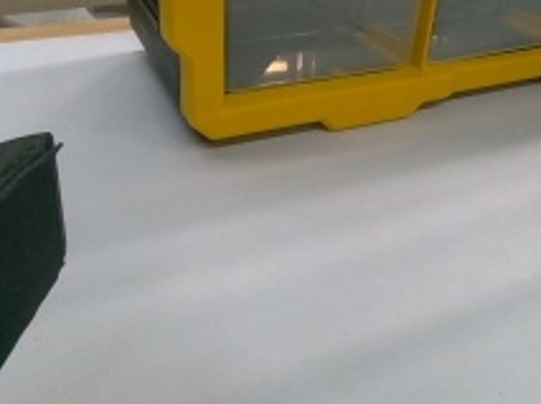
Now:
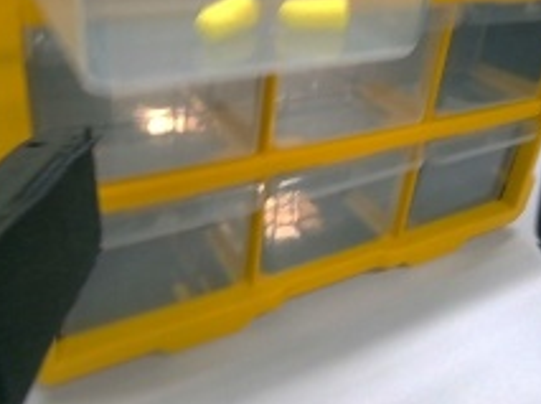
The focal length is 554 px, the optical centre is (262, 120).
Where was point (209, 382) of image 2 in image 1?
[381, 153]
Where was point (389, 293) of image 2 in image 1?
out of view
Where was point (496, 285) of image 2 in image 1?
out of view
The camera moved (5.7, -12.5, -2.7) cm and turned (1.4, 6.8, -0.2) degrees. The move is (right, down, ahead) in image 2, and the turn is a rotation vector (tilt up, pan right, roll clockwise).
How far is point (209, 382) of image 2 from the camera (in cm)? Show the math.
Match in image 1: (381, 153)
Lens distortion: small
Without the rotation = (381, 153) rotated by (-1.4, -6.8, 0.2) degrees = (314, 166)
Shift in y = 166 - 382 = -216 px
Pixels from centre = 166 - 120 = 46 px
Depth = (focal length * move down - pixels from centre * move ahead) / shift = (554 * (-12.5) - 46 * (-2.7)) / (-216) = (-6925 - (-124.2)) / (-216) = -6800.8 / (-216) = 31.5 cm
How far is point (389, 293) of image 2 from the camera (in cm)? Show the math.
Match in image 1: out of view, so can't triangulate
Depth by eye: about 38.9 cm
